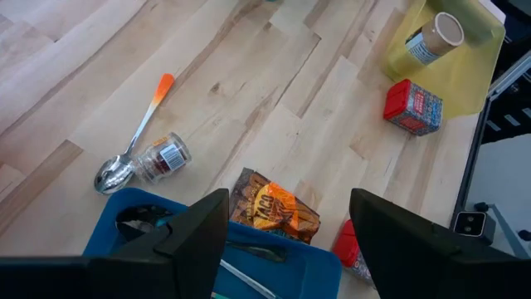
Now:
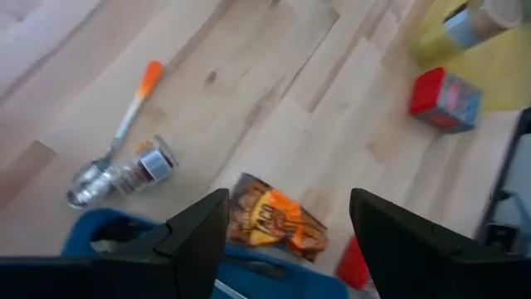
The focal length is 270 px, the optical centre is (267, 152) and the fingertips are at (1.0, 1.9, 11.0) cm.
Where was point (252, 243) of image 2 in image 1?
[255, 228]
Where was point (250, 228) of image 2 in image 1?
[253, 215]
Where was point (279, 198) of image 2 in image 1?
[276, 190]
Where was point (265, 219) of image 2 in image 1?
[265, 207]
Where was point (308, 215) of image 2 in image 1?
[302, 204]
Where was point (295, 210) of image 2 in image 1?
[291, 200]
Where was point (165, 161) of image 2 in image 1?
[180, 154]
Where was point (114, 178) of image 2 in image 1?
[137, 169]
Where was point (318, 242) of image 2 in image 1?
[312, 224]
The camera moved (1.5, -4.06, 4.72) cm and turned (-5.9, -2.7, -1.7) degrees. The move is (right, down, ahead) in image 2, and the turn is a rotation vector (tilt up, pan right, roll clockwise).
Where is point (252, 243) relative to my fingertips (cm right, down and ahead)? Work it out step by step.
Match in image 1: (255, 228)
Lens distortion: small
Without the rotation = (255, 228) rotated by (5.9, 2.7, 1.7) degrees = (266, 198)
Shift in y = 198 − 243 = -45 px
Pixels from centre = 198 − 152 = 46 px
Depth = (focal length × move down − pixels from centre × move ahead) ÷ shift = (270 × (-4.06) − 46 × 4.72) ÷ (-45) = (-1096.2 − 217.12) ÷ (-45) = -1313.32 ÷ (-45) = 29.2 cm
Right of the camera = (x − centre x) × depth ÷ focal length = (252 − 267) × 29.2 ÷ 270 = -1.6 cm
Down from the camera = (y − centre y) × depth ÷ focal length = (243 − 152) × 29.2 ÷ 270 = 9.8 cm
From the fingertips = (right, down, depth) − fingertips = (-1.6, 9.8, 29.2) − (1.0, 1.9, 11.0) = (-2.6, 7.9, 18.2) cm
Between the fingers? no
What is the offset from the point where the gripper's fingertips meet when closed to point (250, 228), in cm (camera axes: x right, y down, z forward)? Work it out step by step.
Match in image 1: (253, 215)
Lens distortion: small
Without the rotation = (253, 215) rotated by (5.9, 2.7, 1.7) degrees = (264, 186)
Shift in y = 186 − 228 = -42 px
Pixels from centre = 186 − 152 = 34 px
Depth = (focal length × move down − pixels from centre × move ahead) ÷ shift = (270 × (-4.06) − 34 × 4.72) ÷ (-42) = (-1096.2 − 160.48) ÷ (-42) = -1256.68 ÷ (-42) = 29.9 cm
Right of the camera = (x − centre x) × depth ÷ focal length = (250 − 267) × 29.9 ÷ 270 = -1.9 cm
Down from the camera = (y − centre y) × depth ÷ focal length = (228 − 152) × 29.9 ÷ 270 = 8.4 cm
From the fingertips = (right, down, depth) − fingertips = (-1.9, 8.4, 29.9) − (1.0, 1.9, 11.0) = (-2.9, 6.5, 18.9) cm
Between the fingers? no
